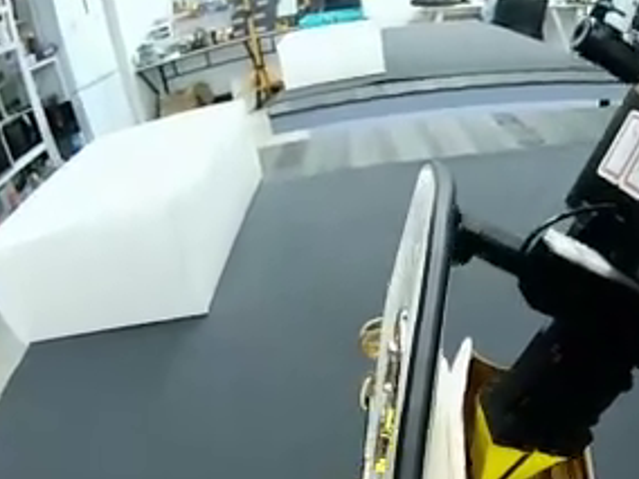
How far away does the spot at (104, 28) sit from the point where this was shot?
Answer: 4689 millimetres
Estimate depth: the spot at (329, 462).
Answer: 326 millimetres
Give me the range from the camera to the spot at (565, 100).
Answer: 1116 millimetres
